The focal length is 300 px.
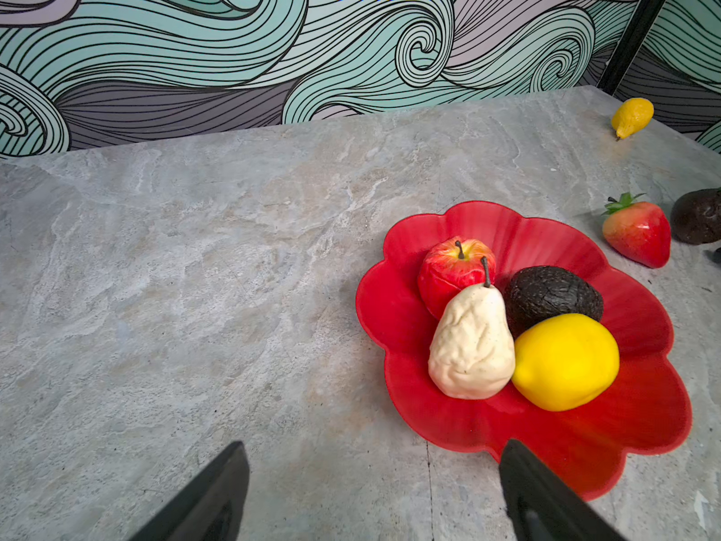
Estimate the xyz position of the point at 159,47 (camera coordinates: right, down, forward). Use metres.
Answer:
(-0.294, -0.307, 0.469)

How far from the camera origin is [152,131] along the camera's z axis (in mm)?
534

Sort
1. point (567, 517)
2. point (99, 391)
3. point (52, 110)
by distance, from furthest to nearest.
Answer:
point (52, 110)
point (99, 391)
point (567, 517)

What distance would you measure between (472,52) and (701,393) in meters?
0.613

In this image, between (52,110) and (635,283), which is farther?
(52,110)

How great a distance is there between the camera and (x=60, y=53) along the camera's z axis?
0.446 meters

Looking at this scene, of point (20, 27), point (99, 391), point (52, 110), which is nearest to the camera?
point (99, 391)

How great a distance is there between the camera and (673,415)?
0.631 ft

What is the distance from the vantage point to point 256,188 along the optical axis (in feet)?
1.432

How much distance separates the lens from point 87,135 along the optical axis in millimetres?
515

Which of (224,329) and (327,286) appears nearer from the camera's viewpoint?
(224,329)

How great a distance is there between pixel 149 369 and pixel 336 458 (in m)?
0.179

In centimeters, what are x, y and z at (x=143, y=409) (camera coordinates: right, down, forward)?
(-17.4, 10.5, 25.0)

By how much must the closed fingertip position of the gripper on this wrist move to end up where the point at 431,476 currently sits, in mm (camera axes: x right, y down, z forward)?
(49, 87, 122)

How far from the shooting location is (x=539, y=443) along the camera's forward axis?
0.207 m

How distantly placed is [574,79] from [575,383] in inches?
30.40

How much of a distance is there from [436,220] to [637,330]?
19.7cm

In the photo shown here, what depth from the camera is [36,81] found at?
1.503 feet

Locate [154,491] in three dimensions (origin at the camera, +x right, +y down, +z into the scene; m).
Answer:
(-0.143, 0.144, 0.215)

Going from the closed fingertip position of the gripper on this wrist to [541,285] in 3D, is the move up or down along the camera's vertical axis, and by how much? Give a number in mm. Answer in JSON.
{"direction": "up", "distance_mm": 41}

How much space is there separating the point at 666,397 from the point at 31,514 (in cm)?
44.1

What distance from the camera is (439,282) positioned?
0.256 m

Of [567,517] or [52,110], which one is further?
[52,110]

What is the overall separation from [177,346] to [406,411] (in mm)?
217

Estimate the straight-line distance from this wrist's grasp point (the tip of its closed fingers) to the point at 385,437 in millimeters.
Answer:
156

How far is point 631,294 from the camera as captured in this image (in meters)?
0.260

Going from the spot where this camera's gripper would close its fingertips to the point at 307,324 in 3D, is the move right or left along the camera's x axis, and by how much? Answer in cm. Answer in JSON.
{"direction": "left", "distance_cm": 5.4}
